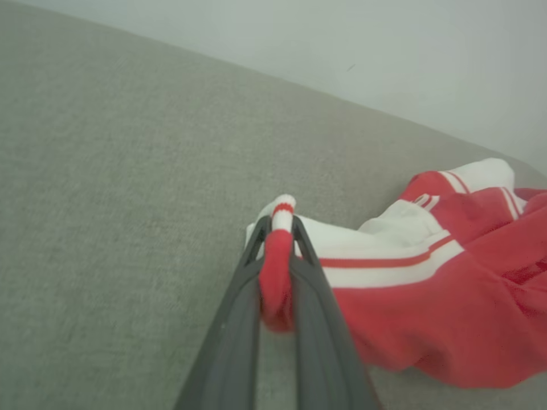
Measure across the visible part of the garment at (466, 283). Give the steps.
True span ≈ 17.2 cm
Opposite edges: (427, 172), (503, 386)
Apparent span = √((503 - 427)² + (386 - 172)²) = 227 px
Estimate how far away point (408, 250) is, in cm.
16.8
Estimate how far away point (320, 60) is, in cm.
51.8
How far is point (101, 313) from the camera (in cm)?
14.0
